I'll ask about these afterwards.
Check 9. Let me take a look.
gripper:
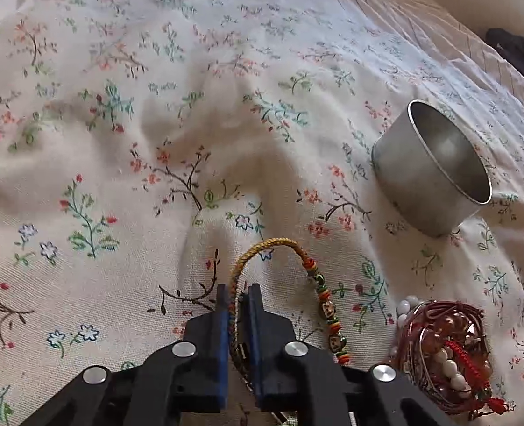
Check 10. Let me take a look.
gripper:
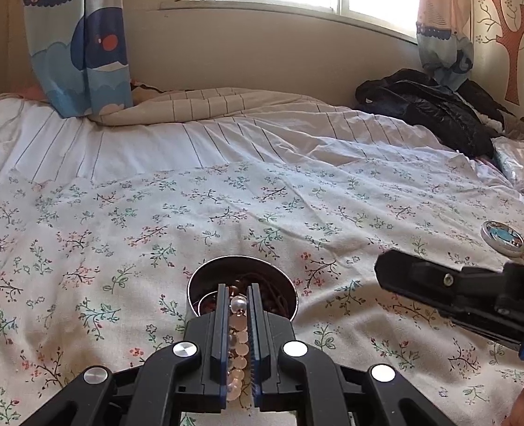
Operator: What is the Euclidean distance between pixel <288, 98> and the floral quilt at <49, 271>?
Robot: 0.872 metres
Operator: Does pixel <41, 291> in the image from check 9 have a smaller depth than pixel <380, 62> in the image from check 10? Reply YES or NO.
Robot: YES
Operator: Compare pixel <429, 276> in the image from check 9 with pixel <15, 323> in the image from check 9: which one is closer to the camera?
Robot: pixel <15, 323> in the image from check 9
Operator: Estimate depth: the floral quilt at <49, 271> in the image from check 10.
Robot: 0.285 metres
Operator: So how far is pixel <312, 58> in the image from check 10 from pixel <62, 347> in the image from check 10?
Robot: 1.217 metres
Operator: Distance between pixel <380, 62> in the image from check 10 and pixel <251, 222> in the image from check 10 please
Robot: 1.188 metres
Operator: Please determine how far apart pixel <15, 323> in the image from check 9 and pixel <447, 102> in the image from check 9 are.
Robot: 0.474 metres
